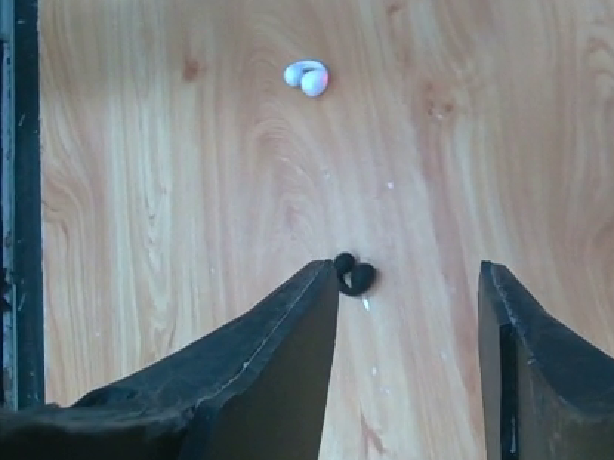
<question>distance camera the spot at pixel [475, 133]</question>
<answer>14.4 inches</answer>
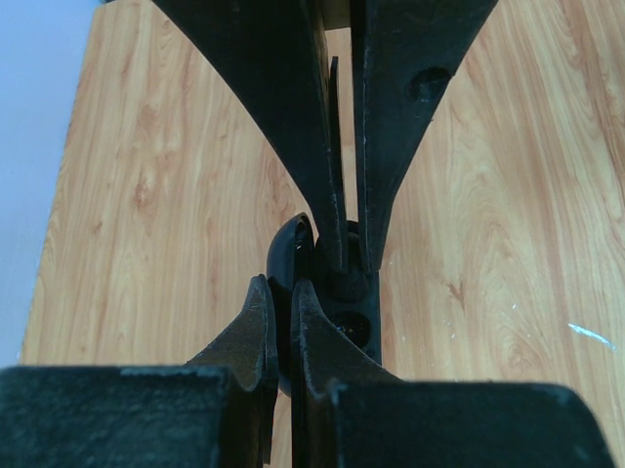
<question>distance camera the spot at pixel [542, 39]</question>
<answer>16.7 inches</answer>
